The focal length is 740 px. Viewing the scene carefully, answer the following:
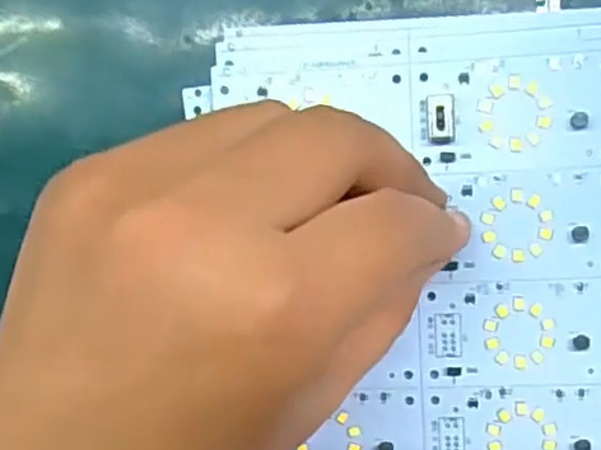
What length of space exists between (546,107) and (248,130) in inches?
3.73

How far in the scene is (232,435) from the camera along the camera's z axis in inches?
5.70

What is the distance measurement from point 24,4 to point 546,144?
0.212 m

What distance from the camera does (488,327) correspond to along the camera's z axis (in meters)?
0.214

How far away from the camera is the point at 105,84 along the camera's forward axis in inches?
11.88

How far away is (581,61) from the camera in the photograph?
0.682 ft

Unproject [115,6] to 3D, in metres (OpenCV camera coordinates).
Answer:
(-0.068, -0.080, 0.308)

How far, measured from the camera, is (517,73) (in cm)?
21.3

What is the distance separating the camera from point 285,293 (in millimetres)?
136

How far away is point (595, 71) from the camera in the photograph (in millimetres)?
207

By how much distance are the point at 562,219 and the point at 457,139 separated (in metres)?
0.039

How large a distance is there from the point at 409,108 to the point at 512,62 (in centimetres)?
3.2

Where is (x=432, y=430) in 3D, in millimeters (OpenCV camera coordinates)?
(41, 63, 217)

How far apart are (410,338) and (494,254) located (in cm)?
3.6

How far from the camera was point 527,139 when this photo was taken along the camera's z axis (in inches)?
8.35

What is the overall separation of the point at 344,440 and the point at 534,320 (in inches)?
2.73

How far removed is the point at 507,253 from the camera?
213 millimetres

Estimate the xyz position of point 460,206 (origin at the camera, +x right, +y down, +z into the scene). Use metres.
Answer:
(0.048, -0.005, 0.217)
